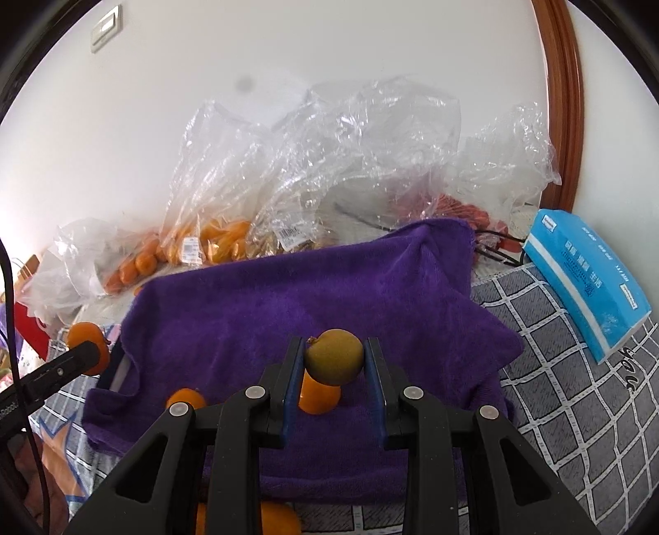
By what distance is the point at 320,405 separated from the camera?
14.4 cm

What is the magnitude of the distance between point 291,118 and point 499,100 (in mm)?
338

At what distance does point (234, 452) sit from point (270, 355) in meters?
0.152

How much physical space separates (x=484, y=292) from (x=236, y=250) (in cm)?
29.1

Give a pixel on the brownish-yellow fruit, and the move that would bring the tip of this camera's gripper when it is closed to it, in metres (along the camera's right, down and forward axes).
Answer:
(335,356), offset (-0.001, -0.003, -0.022)

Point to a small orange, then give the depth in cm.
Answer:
(319, 397), 14.4 cm

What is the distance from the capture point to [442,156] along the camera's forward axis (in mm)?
196

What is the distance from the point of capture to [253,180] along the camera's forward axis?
0.306m

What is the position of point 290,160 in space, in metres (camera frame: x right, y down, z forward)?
(-0.051, -0.138, 0.266)

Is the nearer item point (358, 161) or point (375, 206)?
point (358, 161)

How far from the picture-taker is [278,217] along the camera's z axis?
0.914ft

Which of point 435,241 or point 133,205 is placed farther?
point 133,205

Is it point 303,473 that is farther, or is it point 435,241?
point 435,241

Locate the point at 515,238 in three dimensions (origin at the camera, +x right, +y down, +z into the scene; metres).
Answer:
(0.224, -0.052, 0.254)

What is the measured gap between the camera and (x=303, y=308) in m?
0.232

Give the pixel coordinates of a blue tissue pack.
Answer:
[585,280]

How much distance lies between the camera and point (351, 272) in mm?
248

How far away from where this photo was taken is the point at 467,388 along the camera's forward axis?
128mm

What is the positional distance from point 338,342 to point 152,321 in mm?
252

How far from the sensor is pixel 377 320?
0.690ft
